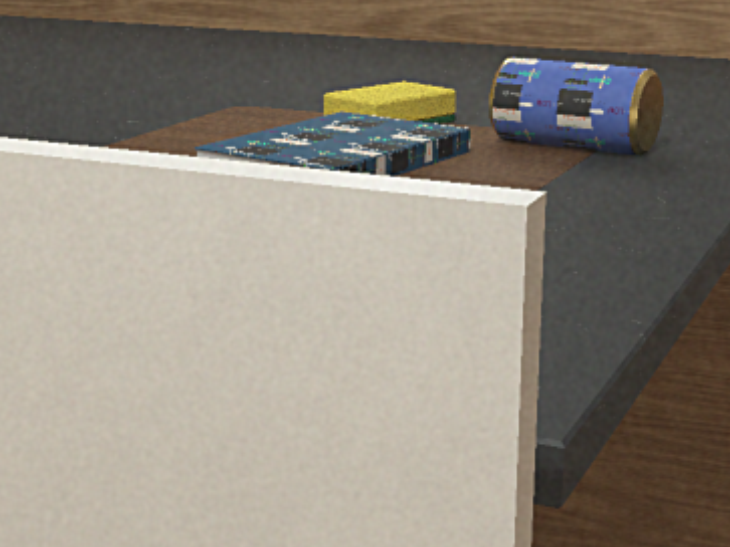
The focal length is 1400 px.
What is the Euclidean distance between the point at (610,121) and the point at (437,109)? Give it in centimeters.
19 cm.

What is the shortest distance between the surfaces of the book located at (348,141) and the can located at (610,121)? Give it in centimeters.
3 cm.

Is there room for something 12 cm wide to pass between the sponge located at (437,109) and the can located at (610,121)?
No.

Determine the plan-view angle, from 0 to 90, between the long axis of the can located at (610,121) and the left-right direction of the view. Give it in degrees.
31°.

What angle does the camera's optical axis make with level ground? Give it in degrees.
17°.

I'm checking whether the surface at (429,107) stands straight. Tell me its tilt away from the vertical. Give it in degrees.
0°.

